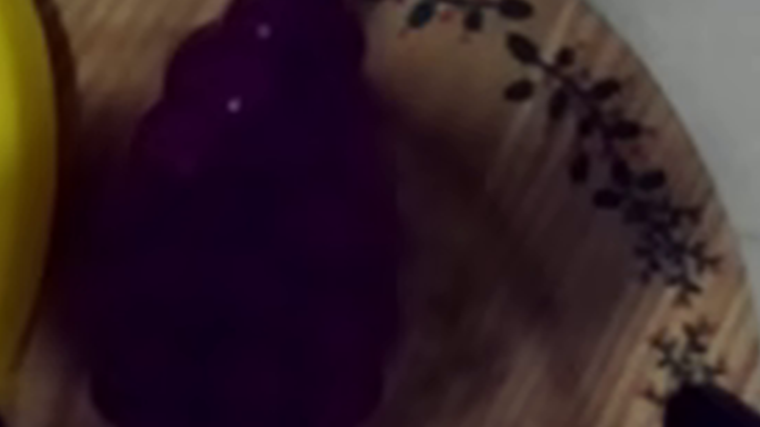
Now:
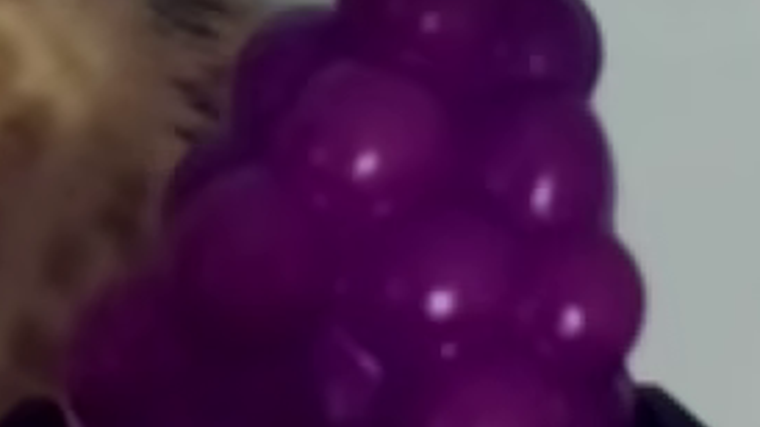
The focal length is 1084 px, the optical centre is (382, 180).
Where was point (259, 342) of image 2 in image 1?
moved
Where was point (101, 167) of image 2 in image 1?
[546, 415]
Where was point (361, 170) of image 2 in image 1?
moved
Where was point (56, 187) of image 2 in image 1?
out of view
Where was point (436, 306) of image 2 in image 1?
moved
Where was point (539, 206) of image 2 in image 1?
moved
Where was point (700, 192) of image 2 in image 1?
out of view
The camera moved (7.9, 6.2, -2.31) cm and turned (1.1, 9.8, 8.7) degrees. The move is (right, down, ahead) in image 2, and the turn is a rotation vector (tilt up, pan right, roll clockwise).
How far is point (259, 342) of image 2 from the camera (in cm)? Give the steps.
Match in image 1: it moved, so can't triangulate
Depth ≈ 10.1 cm
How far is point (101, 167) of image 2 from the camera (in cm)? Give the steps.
Match in image 1: (546, 415)
Lens distortion: too large to triangulate
Depth ≈ 28.1 cm
